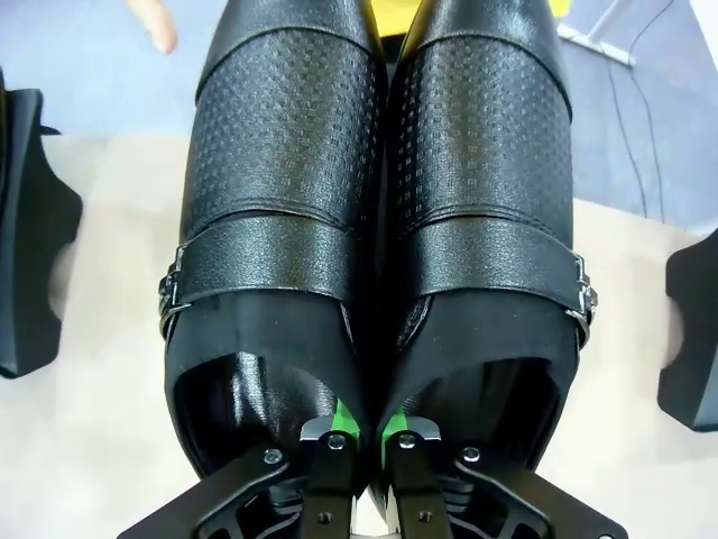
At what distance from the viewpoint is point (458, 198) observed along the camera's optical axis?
0.116m

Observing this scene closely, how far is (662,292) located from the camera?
13.51 inches

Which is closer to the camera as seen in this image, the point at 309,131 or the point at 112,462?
the point at 309,131

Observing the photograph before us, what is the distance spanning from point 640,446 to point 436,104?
401 millimetres

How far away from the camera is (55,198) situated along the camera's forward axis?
0.292m

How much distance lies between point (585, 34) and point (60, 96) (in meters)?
2.238

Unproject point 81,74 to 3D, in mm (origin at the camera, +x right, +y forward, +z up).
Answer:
(-1224, 1335, 890)

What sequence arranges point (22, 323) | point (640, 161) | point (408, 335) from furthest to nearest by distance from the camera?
point (640, 161) → point (22, 323) → point (408, 335)

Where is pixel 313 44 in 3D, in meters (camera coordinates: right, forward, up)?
(-0.016, 0.121, 0.078)

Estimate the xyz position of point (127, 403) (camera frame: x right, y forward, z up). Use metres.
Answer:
(-0.213, 0.320, -0.116)

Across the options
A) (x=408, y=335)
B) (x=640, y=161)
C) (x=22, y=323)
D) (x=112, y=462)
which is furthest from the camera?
(x=640, y=161)

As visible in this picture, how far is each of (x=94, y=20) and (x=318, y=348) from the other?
7.143 ft

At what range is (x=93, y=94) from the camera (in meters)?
1.322

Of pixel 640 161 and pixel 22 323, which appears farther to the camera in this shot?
pixel 640 161

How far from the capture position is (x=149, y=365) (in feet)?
1.067

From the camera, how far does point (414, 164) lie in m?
0.127

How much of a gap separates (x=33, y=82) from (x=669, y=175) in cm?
284.2

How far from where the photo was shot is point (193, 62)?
1321mm

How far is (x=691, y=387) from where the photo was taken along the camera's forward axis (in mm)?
285

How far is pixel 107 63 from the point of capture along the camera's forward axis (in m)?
1.339

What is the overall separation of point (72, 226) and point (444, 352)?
38.5 cm

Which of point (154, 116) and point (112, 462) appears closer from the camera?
point (112, 462)

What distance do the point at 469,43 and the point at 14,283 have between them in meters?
0.360
